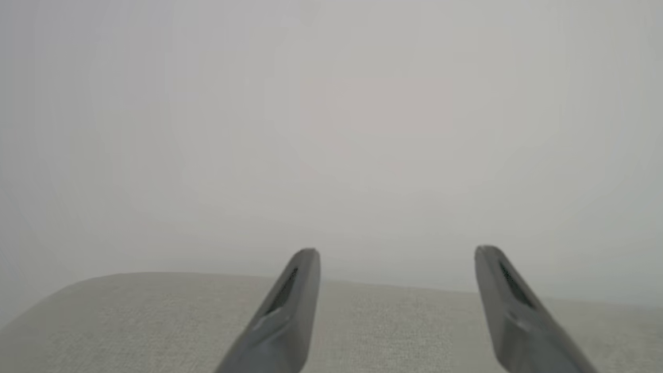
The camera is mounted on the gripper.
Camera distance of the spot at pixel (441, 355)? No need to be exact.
13 inches
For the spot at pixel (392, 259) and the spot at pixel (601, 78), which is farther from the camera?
The spot at pixel (392, 259)
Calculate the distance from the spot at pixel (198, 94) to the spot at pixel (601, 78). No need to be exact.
19 inches
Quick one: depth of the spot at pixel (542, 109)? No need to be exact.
17 inches
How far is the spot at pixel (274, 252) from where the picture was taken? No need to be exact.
22 inches
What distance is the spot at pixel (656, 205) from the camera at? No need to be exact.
18 inches
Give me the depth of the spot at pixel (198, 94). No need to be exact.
20 inches
